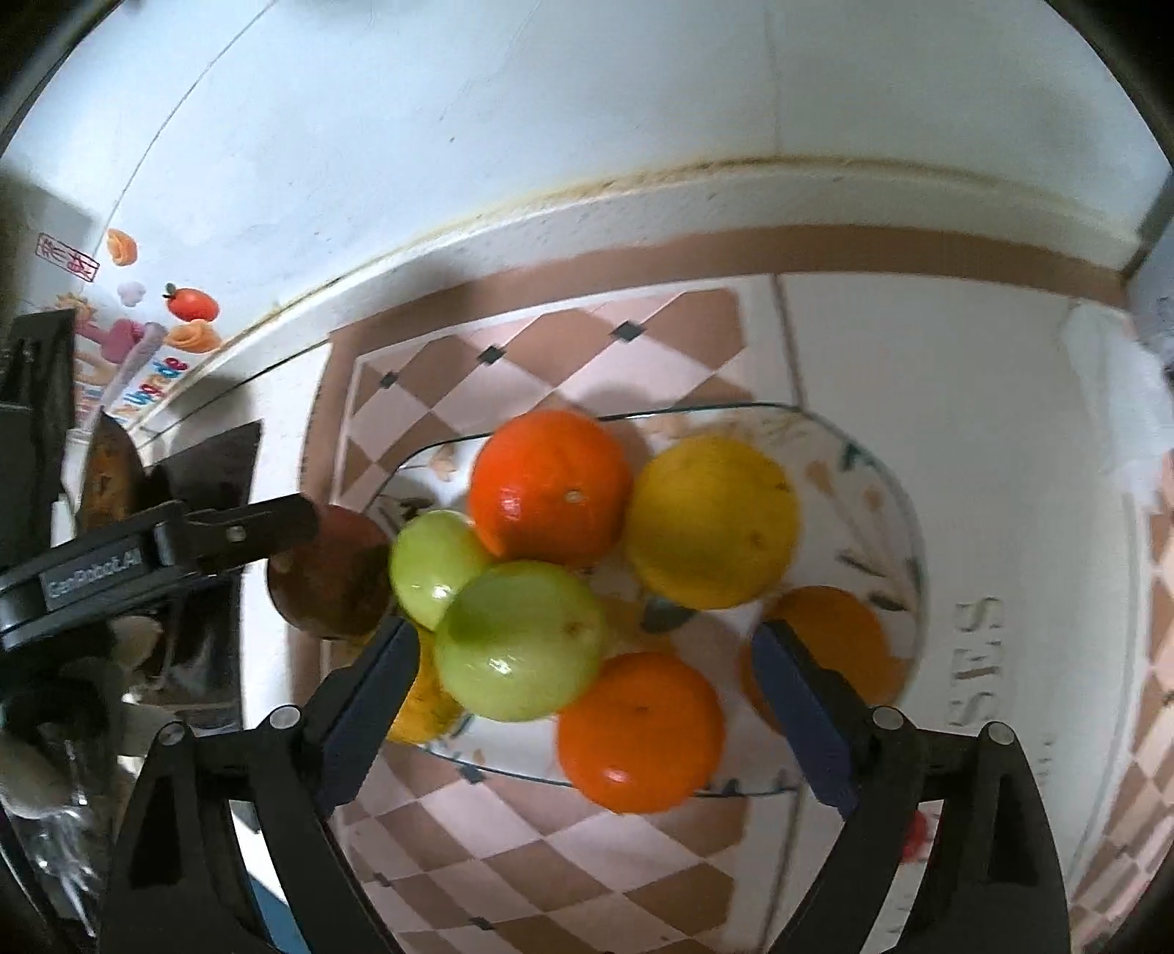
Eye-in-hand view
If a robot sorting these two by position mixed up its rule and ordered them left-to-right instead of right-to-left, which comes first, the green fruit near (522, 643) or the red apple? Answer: The red apple.
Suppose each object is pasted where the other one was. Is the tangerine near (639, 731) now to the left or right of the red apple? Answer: Left.
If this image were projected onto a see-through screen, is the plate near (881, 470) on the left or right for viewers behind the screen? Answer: Left.
